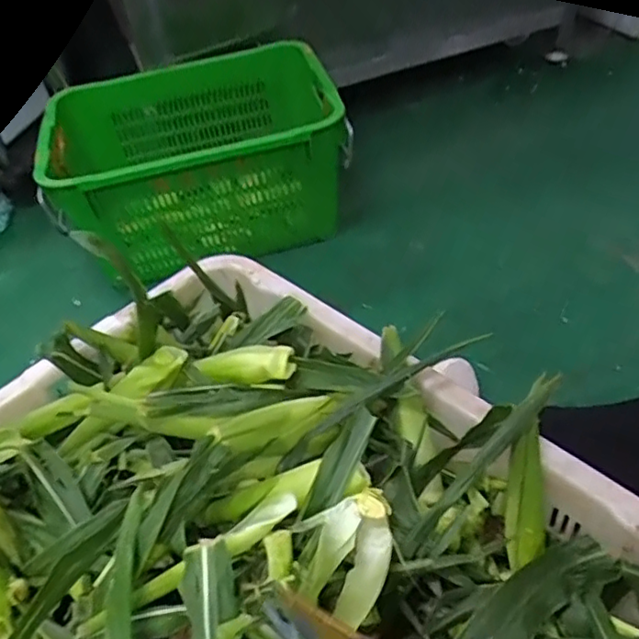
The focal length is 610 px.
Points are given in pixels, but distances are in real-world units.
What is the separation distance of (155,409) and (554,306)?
36.30 inches

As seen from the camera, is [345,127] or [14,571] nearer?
[14,571]

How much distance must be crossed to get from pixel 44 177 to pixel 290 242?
1.741ft

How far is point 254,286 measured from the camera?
77.4 cm

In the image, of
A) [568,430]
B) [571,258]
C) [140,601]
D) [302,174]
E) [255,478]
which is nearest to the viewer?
[140,601]

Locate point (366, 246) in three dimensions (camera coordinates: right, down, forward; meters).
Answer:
(0.114, -0.175, 1.456)

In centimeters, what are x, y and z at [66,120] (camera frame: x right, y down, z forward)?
(-59.4, -46.7, 142.3)

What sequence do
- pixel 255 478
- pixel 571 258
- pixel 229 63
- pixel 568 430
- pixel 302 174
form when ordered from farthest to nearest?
pixel 229 63, pixel 302 174, pixel 571 258, pixel 568 430, pixel 255 478

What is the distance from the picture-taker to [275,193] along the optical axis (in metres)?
1.28

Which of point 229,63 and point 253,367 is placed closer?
point 253,367

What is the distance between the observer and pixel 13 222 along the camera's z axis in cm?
159.5

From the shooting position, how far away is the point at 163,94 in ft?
4.74

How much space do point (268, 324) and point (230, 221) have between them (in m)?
0.65

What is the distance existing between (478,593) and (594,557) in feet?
0.38

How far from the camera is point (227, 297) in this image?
80.8 centimetres

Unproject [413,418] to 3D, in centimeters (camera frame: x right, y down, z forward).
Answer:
(9.2, 9.6, 59.0)

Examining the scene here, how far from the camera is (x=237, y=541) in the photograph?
19.68 inches

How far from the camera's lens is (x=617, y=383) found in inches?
42.57

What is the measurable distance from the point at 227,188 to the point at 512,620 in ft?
3.19

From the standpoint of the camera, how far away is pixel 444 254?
1384 millimetres

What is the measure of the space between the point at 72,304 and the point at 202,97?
579mm

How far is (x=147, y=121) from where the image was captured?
4.885ft

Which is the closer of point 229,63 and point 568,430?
point 568,430
